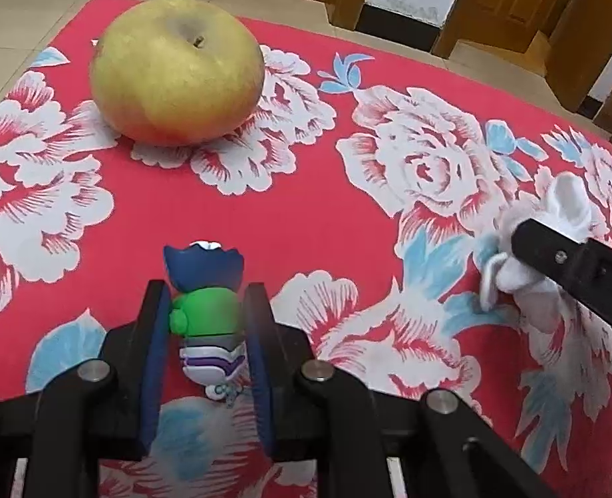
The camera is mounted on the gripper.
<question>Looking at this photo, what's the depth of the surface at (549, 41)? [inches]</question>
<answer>84.5 in.</answer>
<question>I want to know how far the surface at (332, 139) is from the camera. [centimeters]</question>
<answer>21.7 cm.</answer>
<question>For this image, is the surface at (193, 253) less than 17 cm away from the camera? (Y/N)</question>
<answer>Y.</answer>
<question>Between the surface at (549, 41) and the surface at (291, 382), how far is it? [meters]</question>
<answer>2.989 m.</answer>
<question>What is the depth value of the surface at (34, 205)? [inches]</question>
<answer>5.7 in.</answer>
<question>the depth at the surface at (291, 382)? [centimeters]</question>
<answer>8.4 cm.</answer>
